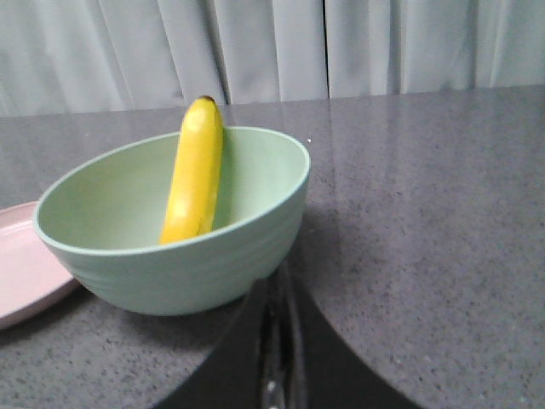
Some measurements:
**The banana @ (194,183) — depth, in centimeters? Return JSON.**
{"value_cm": 34.7}

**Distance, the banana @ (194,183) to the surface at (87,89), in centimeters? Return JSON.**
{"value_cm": 64.7}

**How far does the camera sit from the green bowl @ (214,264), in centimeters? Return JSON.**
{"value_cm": 24.5}

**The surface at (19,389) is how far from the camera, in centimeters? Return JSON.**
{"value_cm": 27.9}

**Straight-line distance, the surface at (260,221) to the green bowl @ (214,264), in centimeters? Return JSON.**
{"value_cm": 3.7}

